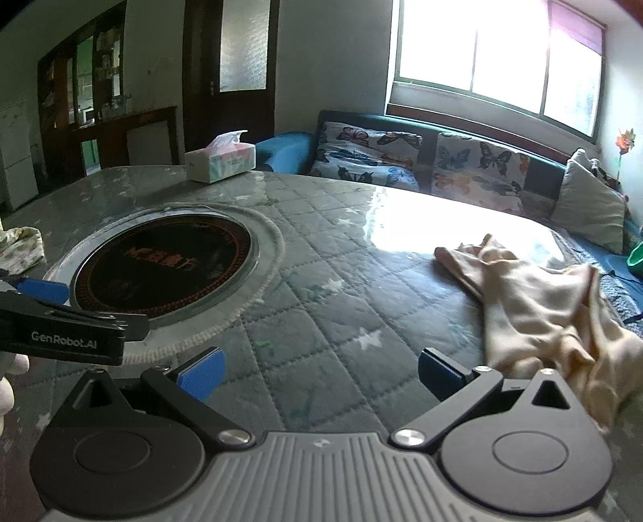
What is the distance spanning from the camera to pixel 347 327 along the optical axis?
0.240 m

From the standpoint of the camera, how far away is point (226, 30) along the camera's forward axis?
5.986 ft

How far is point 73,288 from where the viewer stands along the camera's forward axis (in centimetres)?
25.7

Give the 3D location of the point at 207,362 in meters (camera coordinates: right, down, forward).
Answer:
(-0.043, 0.032, 0.105)

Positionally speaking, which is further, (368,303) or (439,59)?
(439,59)

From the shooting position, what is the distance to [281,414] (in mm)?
172

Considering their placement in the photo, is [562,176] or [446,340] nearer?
[446,340]

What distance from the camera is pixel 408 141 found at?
160.9 centimetres

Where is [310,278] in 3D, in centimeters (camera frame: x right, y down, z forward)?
(-1.1, 0.0, 29.2)

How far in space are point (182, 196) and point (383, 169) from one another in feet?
4.354

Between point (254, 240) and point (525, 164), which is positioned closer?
point (254, 240)

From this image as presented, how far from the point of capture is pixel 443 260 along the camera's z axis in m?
0.322

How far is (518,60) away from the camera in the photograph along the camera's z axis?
1.657 meters

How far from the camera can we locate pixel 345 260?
32.2 centimetres

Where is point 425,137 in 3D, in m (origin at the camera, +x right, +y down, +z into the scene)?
(0.638, -0.860, 1.608)

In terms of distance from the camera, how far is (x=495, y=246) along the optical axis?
0.305 metres

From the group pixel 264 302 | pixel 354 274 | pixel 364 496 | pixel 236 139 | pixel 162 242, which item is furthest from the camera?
pixel 236 139

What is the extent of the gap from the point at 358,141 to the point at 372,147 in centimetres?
9.0

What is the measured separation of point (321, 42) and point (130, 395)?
2193mm

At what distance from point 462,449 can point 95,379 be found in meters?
0.101

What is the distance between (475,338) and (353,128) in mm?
1727

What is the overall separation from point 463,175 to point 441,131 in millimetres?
320

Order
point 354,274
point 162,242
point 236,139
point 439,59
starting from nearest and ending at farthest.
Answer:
1. point 354,274
2. point 162,242
3. point 236,139
4. point 439,59
